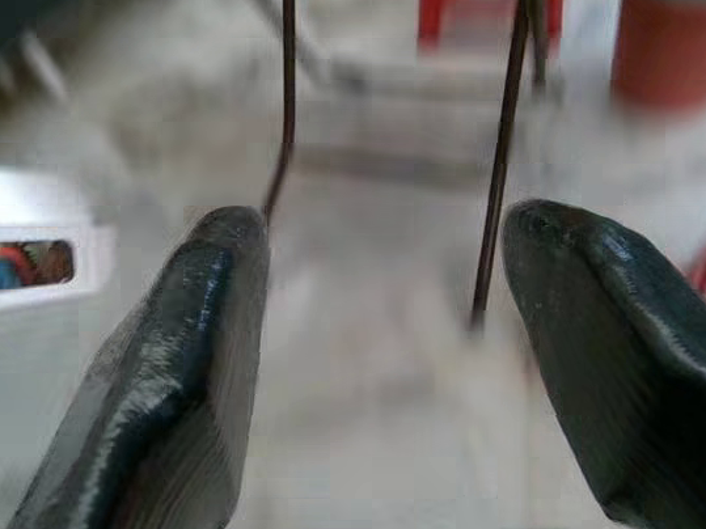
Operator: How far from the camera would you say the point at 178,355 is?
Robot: 0.057 metres.
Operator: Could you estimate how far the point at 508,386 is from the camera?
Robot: 0.803 metres.
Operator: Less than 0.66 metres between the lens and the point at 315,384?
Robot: Nope.
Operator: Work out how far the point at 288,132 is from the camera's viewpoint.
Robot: 0.902 metres.
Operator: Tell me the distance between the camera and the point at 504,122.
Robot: 0.754 metres.
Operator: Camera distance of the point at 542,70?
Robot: 0.829 metres.
